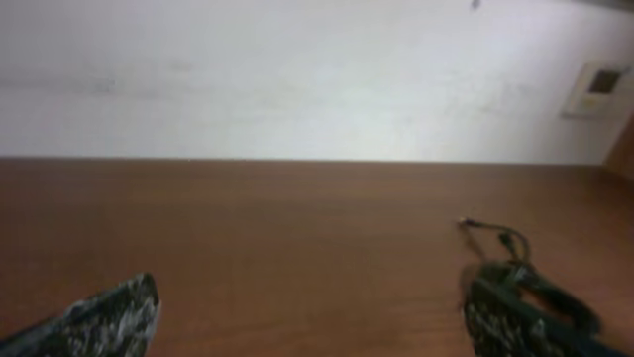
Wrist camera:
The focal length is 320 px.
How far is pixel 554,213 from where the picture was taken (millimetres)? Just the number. 616
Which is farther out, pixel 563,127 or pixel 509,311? pixel 563,127
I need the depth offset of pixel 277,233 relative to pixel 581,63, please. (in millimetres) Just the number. -283
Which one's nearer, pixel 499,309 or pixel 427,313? pixel 499,309
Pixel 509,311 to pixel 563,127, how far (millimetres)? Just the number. 948
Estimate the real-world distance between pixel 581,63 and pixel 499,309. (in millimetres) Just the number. 909
